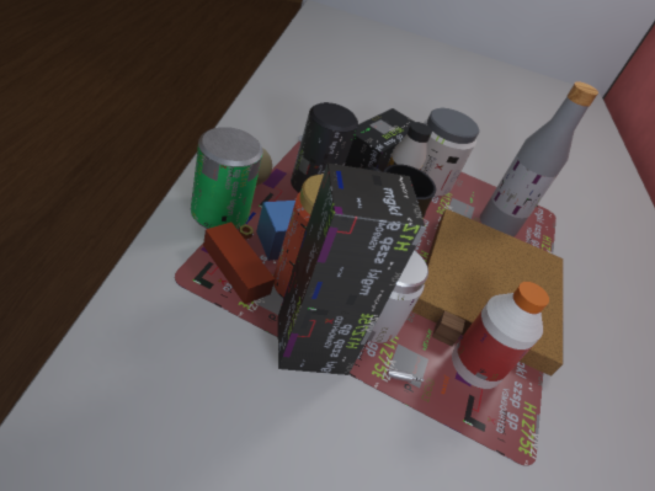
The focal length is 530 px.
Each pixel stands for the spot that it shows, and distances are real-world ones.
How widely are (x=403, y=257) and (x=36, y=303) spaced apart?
1.070 metres

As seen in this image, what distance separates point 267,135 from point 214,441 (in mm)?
498

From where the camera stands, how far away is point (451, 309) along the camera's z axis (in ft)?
2.045

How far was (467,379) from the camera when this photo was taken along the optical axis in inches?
23.13

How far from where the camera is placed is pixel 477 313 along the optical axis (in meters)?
0.630

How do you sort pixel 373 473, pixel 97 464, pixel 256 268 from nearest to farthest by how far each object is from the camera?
pixel 97 464
pixel 373 473
pixel 256 268

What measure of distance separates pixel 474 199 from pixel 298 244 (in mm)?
411

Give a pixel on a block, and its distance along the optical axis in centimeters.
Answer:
(238, 262), 58.5 centimeters

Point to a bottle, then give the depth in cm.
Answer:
[500,336], 53.5 cm

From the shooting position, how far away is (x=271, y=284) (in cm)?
58.7

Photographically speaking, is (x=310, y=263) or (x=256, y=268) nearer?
(x=310, y=263)

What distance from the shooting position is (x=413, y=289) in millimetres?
534

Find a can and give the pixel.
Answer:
(224, 177)

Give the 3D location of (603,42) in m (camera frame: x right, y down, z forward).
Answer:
(0.646, -0.477, 1.259)

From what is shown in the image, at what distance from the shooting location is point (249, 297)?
1.888 ft

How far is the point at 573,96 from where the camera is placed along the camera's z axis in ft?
2.174

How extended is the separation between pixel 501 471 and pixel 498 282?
0.767 feet

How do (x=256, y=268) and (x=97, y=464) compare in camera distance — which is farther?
(x=256, y=268)

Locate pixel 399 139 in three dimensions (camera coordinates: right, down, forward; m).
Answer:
(0.104, -0.155, 0.774)

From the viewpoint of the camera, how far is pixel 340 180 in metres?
0.426
